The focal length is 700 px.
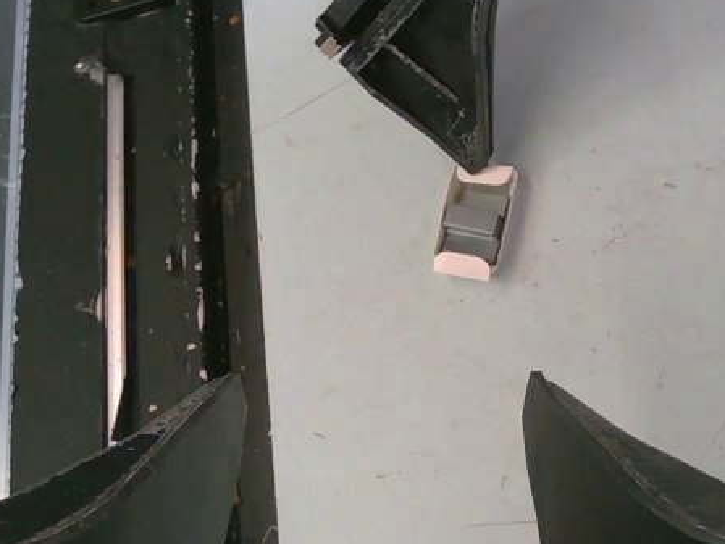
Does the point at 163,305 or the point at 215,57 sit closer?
the point at 163,305

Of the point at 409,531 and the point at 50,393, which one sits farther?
the point at 50,393

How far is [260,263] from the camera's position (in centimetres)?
39.0

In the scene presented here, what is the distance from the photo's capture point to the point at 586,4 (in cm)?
38.9

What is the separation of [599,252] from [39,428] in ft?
1.035

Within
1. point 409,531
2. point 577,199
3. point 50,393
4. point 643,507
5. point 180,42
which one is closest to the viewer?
point 643,507

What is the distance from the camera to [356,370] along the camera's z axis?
357 mm

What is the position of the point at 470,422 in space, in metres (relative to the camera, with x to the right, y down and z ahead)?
(0.053, 0.073, 0.334)

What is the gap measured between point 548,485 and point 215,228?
0.318 metres

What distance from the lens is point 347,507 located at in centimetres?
33.5

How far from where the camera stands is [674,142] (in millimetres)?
351

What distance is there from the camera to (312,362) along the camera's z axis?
364 mm

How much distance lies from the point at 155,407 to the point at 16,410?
0.085 meters

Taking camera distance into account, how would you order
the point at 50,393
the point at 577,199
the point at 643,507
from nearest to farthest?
the point at 643,507, the point at 577,199, the point at 50,393

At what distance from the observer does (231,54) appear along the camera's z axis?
1.473 ft

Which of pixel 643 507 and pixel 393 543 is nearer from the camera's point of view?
pixel 643 507

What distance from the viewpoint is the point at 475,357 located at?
343 mm

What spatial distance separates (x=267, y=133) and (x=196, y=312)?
11.3 centimetres

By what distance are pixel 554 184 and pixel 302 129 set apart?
148 mm

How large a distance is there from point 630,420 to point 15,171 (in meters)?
0.391

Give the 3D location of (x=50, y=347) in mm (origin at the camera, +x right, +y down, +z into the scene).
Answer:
(-178, 44, 401)

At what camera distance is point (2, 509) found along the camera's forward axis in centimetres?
8.2

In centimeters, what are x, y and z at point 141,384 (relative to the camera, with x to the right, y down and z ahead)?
(-12.1, 6.2, 38.3)
